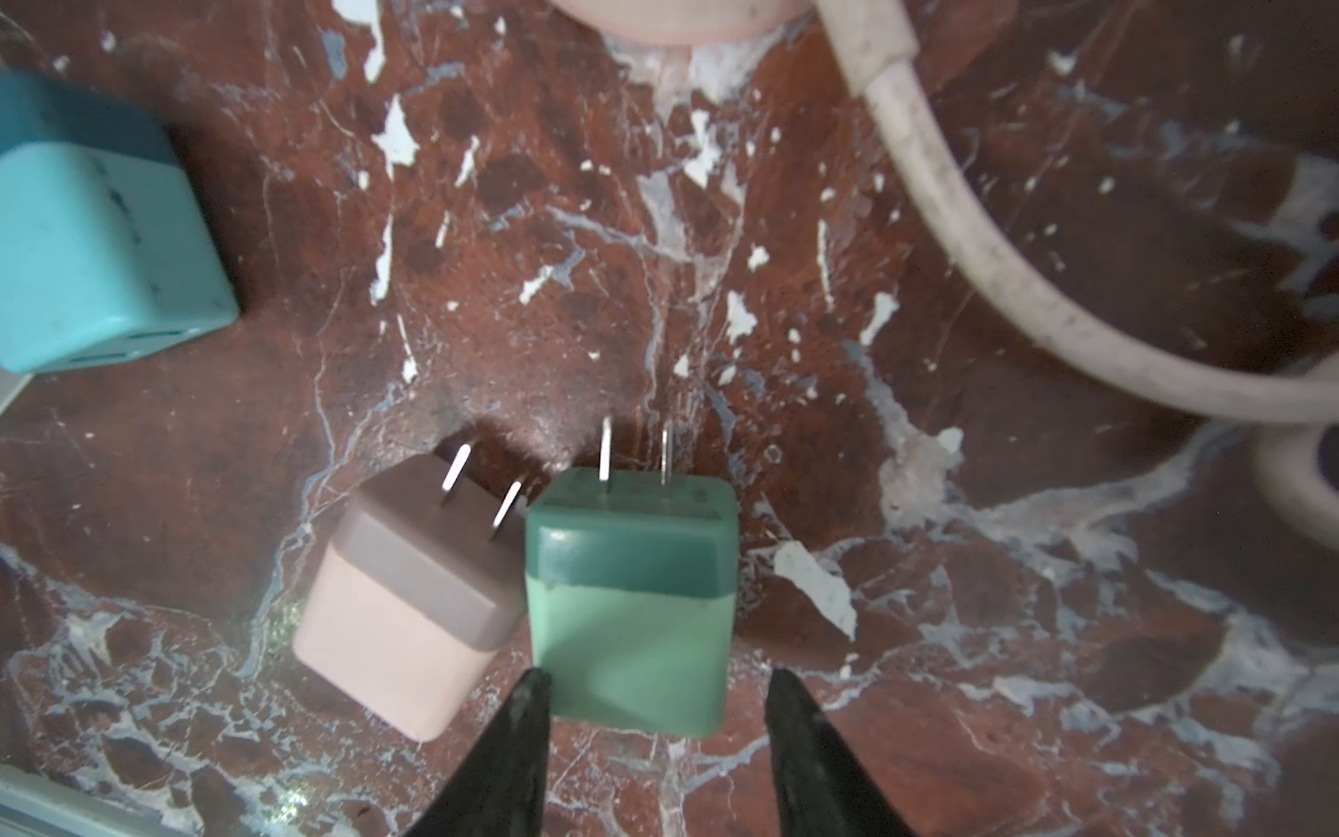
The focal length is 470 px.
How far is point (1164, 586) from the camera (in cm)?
10.1
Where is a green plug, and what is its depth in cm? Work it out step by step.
Pixel: (630, 536)
Edges: (527, 565), (736, 586)
Apparent size = sqrt((736 - 527)^2 + (586 - 565)^2) = 210 px
Actual size: about 3.9 cm
Depth = focal length * actual size / apparent size = 470 * 3.9 / 210 = 8.7 cm
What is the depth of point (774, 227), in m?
0.096
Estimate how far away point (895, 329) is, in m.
0.097
